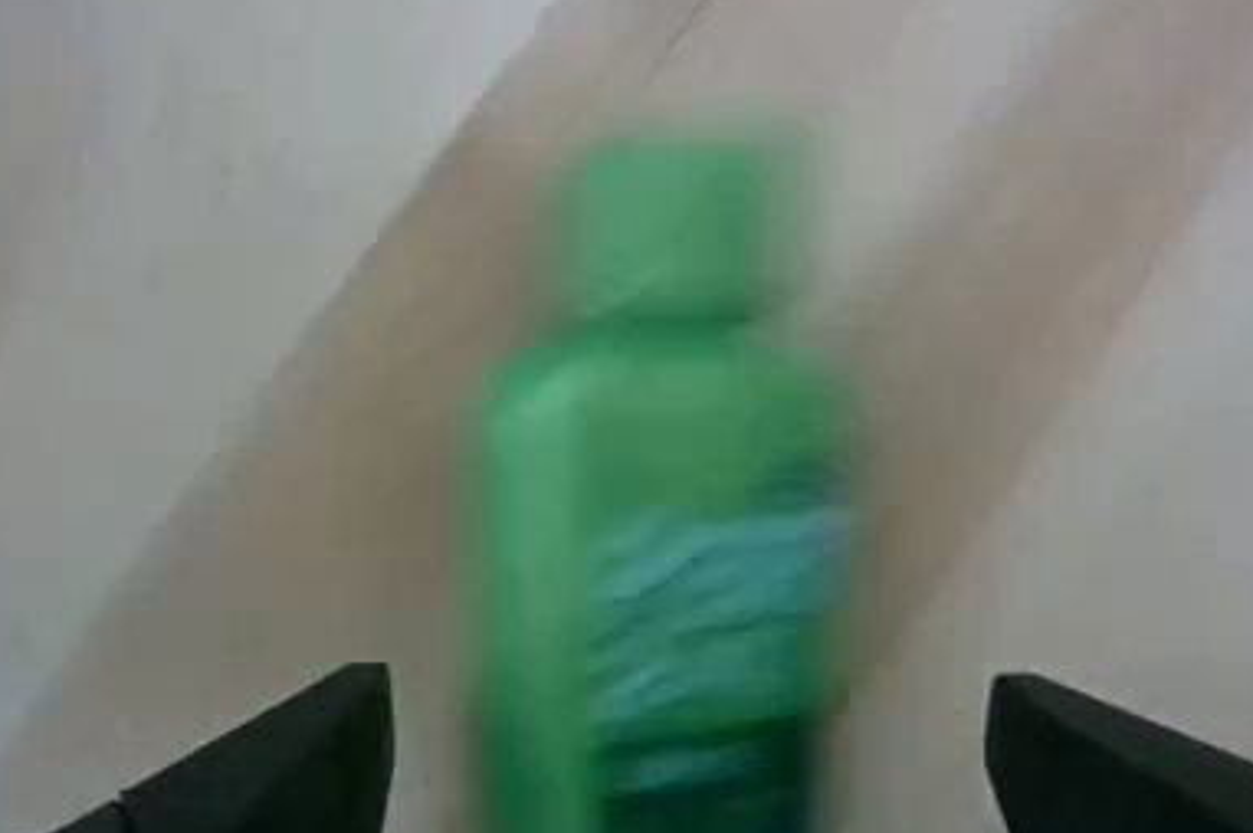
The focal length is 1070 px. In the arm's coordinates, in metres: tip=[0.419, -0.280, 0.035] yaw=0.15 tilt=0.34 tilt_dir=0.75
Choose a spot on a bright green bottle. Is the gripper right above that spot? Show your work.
Bright green bottle: pixel (660, 621)
Spot straight below the gripper: (694, 713)
Gap right in the picture ≈ -0.010 m
Gap up in the picture ≈ 0.015 m
Picture right, in the arm's axes = (cos(yaw), sin(yaw)) = (cos(0.15), sin(0.15)) = (0.989, 0.149)
Picture up, in the arm's axes = (-sin(yaw), cos(yaw)) = (-0.149, 0.989)
Move = gap right × picture right + gap up × picture up = -0.010 × (0.989, 0.149) + 0.015 × (-0.149, 0.989) = (-0.012, 0.013) m
Target = tip + move = (0.419, -0.280) + (-0.012, 0.013) = (0.407, -0.267) m
Distance to move = √((-0.012)² + 0.013²) = 0.018 m
Lined up (within 0.02 m)? 0.018 < 0.02, so yes
